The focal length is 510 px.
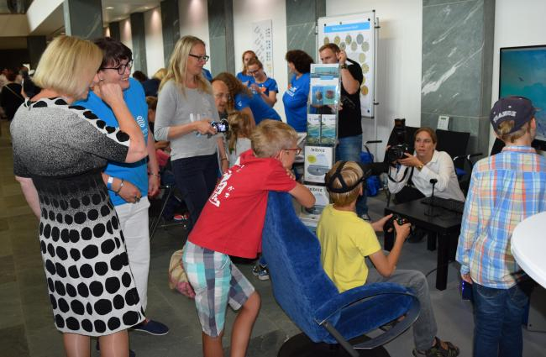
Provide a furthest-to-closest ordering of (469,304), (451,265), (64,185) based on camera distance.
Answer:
1. (451,265)
2. (469,304)
3. (64,185)

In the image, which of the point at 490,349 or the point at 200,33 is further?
the point at 200,33

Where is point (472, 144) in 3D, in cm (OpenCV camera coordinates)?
(200, -34, 507)

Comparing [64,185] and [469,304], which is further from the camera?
[469,304]

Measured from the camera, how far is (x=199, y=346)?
8.85 feet

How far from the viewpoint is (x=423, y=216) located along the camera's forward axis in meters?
3.32

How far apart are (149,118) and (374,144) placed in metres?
3.00

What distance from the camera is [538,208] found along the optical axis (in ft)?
6.15

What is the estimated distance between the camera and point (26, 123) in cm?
170

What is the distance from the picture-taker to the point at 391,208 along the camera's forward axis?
3568 mm

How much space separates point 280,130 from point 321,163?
2.46 meters

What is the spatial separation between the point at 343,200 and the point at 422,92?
3.83m

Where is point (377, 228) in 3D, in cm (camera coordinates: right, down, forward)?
(49, 24, 237)

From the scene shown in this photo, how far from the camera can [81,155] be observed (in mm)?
1687

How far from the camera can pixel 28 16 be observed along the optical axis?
16062 mm

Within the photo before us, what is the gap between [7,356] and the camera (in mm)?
2668

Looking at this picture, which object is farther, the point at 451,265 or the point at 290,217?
the point at 451,265

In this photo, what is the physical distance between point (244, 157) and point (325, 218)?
46 cm

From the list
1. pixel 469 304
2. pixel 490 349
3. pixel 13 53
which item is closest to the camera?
pixel 490 349

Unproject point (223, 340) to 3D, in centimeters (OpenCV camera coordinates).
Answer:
(-27, 87, 272)

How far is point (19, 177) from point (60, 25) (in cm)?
1467

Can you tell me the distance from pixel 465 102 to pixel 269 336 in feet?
11.2

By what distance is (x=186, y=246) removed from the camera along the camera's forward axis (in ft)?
6.86
